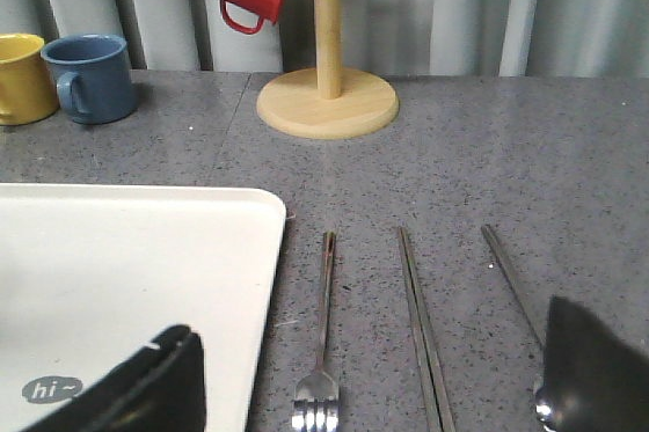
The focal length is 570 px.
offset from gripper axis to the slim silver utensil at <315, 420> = left: 0.031m, down: 0.141m
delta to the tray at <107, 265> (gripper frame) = left: 0.185m, down: 0.108m, forward: 0.260m
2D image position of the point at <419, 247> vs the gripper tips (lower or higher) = higher
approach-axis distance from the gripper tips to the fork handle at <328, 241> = 0.290m
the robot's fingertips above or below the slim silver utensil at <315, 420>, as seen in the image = above
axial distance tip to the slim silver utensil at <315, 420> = 0.145m
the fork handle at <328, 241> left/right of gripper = left
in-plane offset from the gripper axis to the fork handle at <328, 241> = left: 0.034m, down: 0.103m
